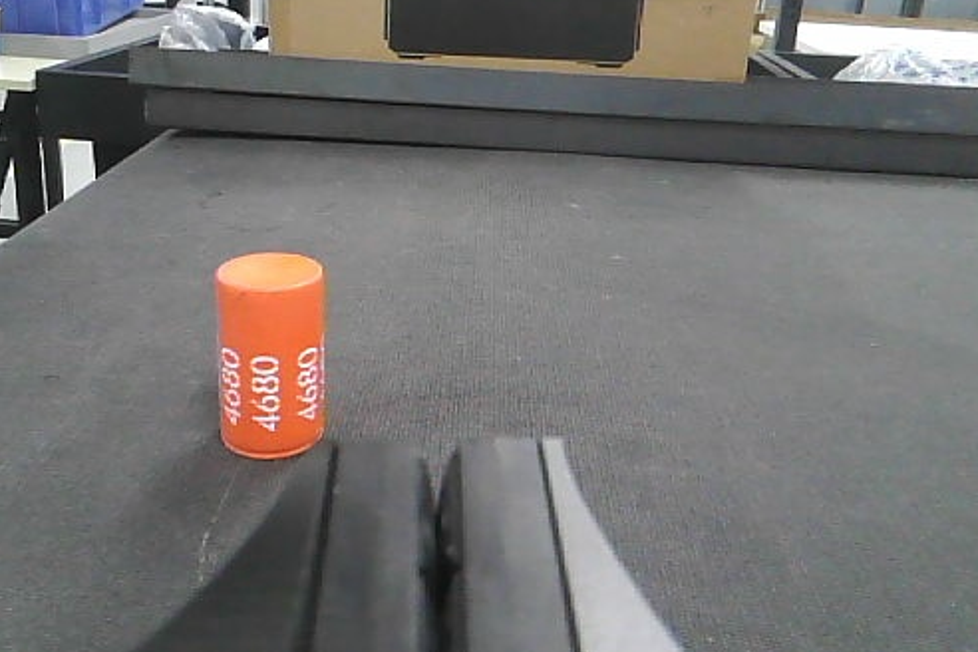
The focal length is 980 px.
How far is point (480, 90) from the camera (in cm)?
90.4
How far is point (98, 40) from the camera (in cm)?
147.8
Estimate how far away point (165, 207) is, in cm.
74.3
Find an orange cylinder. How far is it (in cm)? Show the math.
Location: (271, 354)
Opposite edges: (270, 253), (270, 458)
Span in pixels = 458 - 253 = 205 px
Real span ≈ 8.7 cm
Depth = focal length × real span / span in pixels = 980 × 8.7 / 205 = 41.6 cm
